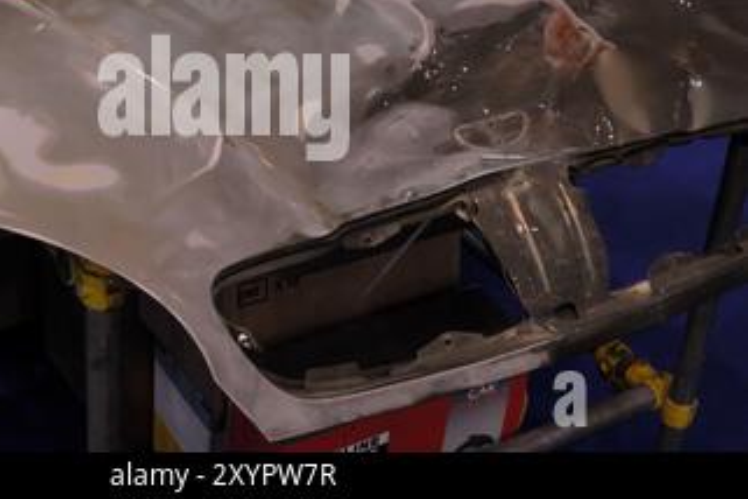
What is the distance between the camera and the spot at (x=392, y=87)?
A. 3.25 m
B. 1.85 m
B
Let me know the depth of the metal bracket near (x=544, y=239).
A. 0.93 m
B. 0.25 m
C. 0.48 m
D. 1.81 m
D
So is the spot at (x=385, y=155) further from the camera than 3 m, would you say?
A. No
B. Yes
A
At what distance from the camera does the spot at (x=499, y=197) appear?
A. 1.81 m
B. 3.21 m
A
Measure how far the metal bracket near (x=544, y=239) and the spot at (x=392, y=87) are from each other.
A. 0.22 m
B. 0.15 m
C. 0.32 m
A
